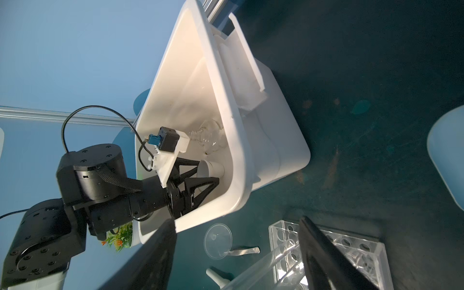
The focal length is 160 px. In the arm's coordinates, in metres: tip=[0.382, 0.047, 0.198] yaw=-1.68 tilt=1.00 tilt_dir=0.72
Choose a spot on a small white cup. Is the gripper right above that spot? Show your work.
Small white cup: pixel (208, 169)
Going straight down, the gripper lands at: (337, 186)
Gap right in the image ≈ -0.217 m
Gap up in the image ≈ 0.013 m
Image right, in the arm's axes = (cos(yaw), sin(yaw)) = (cos(-1.68), sin(-1.68)) = (-0.109, -0.994)
Image up, in the arm's axes = (-sin(yaw), cos(yaw)) = (0.994, -0.109)
Move = gap right × image right + gap up × image up = -0.217 × (-0.109, -0.994) + 0.013 × (0.994, -0.109) = (0.037, 0.214) m
Target = tip + move = (0.382, 0.047) + (0.037, 0.214) = (0.419, 0.261) m
Distance to move = √(0.037² + 0.214²) = 0.217 m
Lined up (within 0.02 m)? 0.217 ≥ 0.02, so no
